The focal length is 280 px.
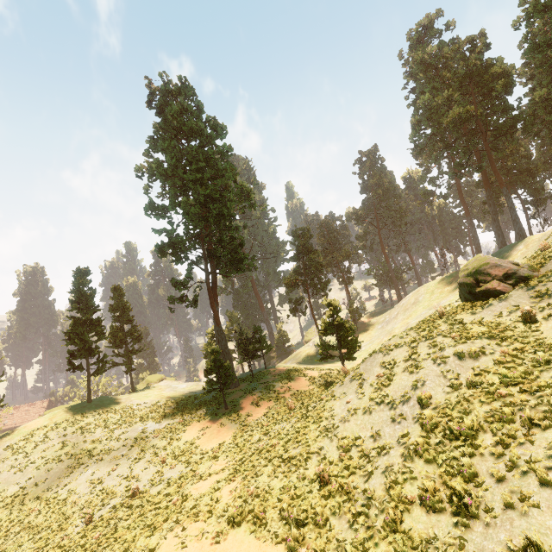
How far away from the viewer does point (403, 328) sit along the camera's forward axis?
39531 millimetres

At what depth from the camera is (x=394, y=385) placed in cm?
1364

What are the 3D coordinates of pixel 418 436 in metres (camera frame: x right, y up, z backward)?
(5.20, -5.86, -10.05)

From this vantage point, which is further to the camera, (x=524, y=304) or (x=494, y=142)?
(x=494, y=142)

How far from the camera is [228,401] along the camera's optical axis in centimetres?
2819

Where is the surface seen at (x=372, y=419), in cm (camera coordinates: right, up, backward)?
(448, -669, -1286)

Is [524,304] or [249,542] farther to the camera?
[524,304]

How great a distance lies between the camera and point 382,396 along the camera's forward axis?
13492 mm

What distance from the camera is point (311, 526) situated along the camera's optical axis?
9.73 meters

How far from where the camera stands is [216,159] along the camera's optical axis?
35.3m

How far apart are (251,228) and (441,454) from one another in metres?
74.5

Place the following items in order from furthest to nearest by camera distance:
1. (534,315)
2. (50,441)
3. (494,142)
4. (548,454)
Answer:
(494,142), (50,441), (534,315), (548,454)

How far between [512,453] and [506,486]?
3.00ft

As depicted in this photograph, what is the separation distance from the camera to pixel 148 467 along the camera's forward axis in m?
20.6

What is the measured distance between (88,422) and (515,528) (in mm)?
35071

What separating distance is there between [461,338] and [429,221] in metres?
76.4

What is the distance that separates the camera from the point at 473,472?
25.3 ft

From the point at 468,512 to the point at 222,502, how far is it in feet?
33.5

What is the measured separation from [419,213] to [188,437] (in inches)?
3173

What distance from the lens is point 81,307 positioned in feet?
108

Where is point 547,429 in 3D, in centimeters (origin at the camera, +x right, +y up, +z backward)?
(725, -411, -738)

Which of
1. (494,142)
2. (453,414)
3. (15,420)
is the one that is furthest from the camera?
(15,420)

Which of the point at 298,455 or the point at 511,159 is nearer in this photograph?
the point at 298,455
